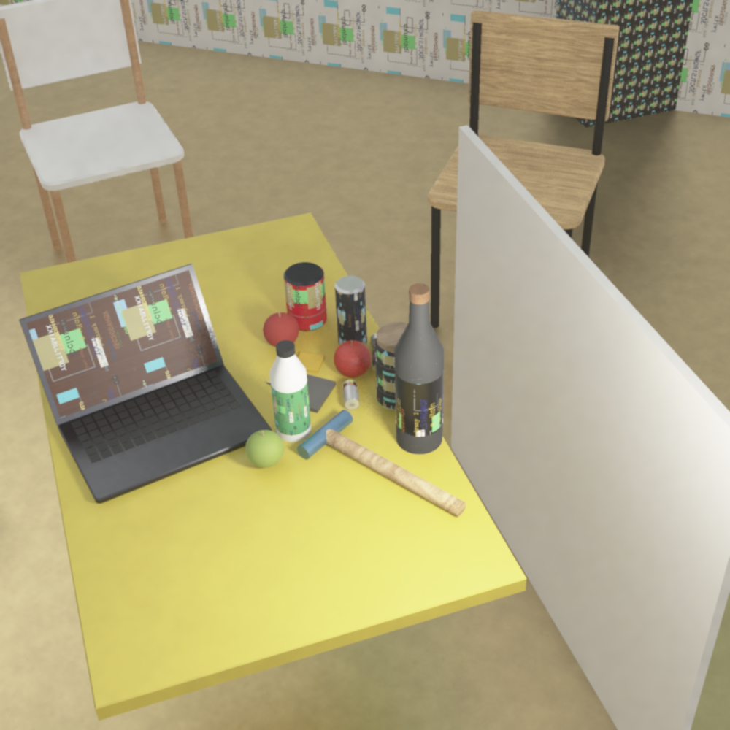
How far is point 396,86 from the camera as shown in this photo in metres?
4.695

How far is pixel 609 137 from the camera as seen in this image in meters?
4.280

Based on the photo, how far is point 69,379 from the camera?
1.827 m

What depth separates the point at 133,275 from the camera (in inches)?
85.91

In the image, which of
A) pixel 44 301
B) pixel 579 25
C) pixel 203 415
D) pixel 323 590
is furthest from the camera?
pixel 579 25

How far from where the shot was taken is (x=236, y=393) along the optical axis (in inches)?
73.81

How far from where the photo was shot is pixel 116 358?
6.089 ft

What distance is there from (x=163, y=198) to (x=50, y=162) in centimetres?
74.0

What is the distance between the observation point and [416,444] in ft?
5.731

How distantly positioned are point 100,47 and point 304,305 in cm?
187.1

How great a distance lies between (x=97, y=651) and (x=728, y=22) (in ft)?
11.864

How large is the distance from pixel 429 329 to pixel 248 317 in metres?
0.532

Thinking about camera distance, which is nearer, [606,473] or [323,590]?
[323,590]

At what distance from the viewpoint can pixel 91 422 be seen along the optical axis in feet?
6.000

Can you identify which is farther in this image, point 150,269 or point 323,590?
point 150,269

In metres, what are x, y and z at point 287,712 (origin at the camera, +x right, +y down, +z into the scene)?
(-0.167, 0.748, 2.346)

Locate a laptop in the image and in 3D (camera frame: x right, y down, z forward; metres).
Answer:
(139, 382), at (-0.389, 0.031, 1.876)

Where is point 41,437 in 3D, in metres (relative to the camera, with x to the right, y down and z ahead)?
(-0.903, 0.203, 3.044)
